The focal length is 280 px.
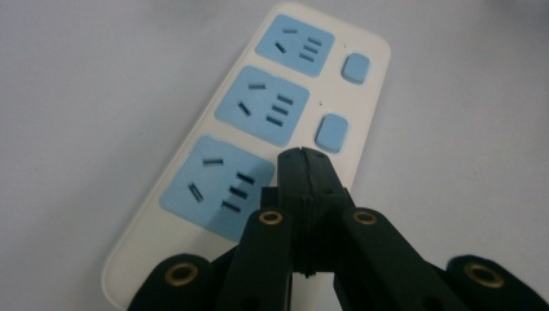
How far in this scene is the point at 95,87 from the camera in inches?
6.13

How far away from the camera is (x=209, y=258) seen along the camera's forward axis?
99mm

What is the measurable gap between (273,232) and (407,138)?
129mm

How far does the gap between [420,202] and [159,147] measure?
14.0 centimetres

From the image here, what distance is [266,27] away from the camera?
150mm

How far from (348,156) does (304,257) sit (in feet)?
0.187

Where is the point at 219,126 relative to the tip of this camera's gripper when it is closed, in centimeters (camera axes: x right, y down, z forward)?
(-3.3, -2.0, 0.8)

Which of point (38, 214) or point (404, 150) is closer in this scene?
point (38, 214)

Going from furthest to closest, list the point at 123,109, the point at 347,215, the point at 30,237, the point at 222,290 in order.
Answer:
the point at 123,109
the point at 30,237
the point at 347,215
the point at 222,290

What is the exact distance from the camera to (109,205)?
0.428 feet

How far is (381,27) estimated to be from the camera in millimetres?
203

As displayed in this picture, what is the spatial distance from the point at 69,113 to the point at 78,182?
41mm

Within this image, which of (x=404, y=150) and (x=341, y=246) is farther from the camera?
(x=404, y=150)

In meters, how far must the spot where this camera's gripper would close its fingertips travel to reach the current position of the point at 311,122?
0.027

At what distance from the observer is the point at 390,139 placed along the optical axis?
0.163 metres

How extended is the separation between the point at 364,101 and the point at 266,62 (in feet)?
0.169

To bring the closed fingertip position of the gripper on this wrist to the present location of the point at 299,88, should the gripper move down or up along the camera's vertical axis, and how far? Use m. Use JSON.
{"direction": "up", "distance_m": 0.039}

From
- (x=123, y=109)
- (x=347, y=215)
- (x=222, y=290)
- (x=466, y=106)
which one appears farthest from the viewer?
(x=466, y=106)

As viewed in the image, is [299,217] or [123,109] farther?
[123,109]

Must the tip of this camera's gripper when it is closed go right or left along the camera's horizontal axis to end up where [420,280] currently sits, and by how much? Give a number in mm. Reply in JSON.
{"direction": "right", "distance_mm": 17}

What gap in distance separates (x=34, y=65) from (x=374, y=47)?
0.190m

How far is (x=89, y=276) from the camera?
0.117m

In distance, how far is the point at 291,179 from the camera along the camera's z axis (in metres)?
0.085

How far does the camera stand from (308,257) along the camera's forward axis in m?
0.079

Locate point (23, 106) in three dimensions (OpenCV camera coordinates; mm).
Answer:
(-131, -26, 146)

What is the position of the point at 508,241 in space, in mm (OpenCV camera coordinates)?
(122, 45, 145)

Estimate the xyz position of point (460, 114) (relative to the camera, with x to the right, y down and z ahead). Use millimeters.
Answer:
(118, -26, 177)
